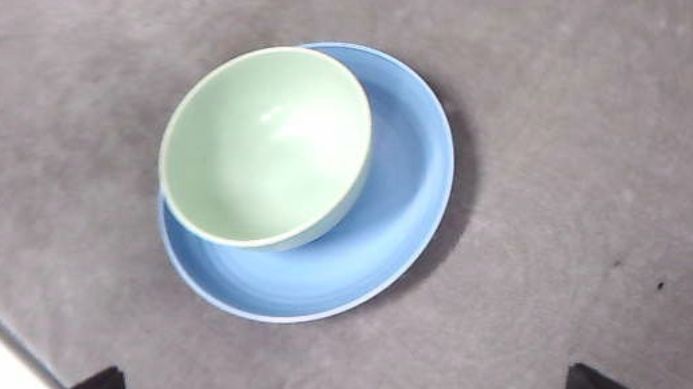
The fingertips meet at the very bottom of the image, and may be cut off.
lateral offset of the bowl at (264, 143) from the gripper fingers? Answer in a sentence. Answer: Relative to the jaws, the side-to-side position of the bowl at (264, 143) is 5.6 centimetres to the left.
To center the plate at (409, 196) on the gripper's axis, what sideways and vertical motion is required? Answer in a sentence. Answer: The sideways and vertical offset from the gripper's axis to the plate at (409, 196) is 4.1 centimetres to the right and 4.0 centimetres down.
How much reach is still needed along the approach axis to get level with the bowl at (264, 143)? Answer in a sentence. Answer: Depth-wise, along the approach, the bowl at (264, 143) lies in front of the fingers by 31.0 centimetres.
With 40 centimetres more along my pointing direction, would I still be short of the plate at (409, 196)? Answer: no
